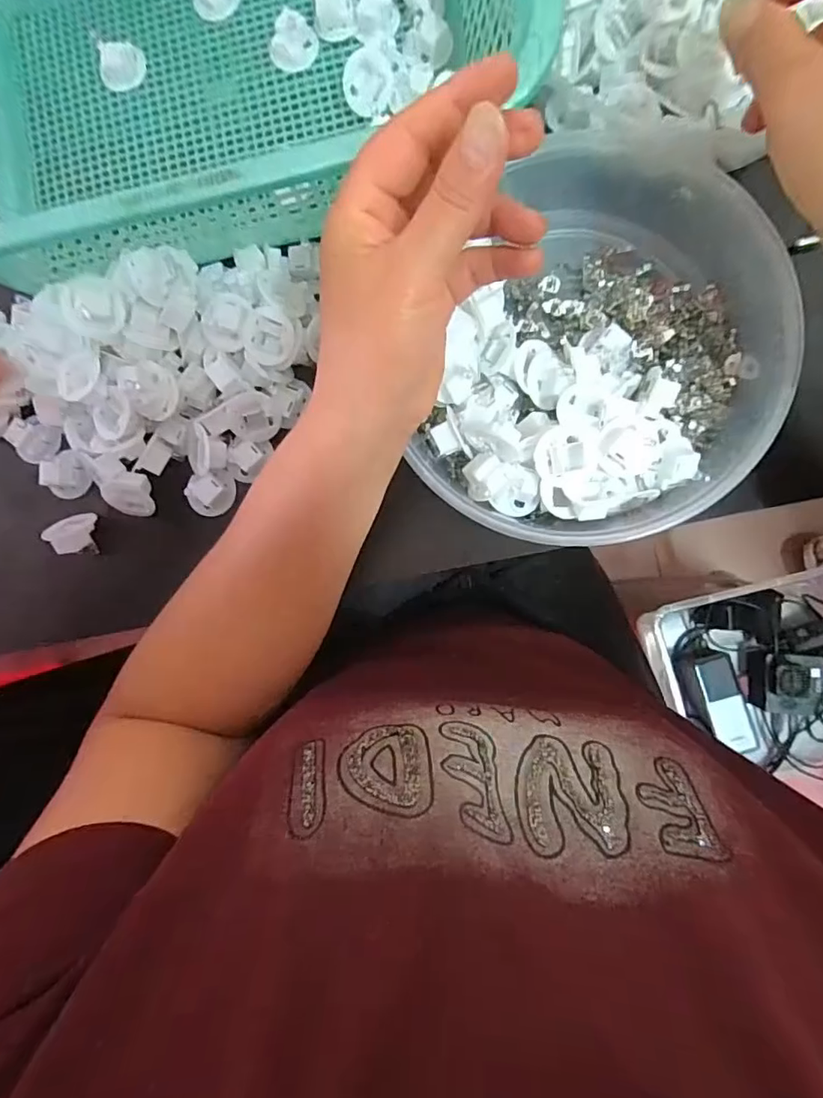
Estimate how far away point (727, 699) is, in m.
0.678
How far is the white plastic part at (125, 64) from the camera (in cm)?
35.9
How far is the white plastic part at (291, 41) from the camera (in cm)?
34.7
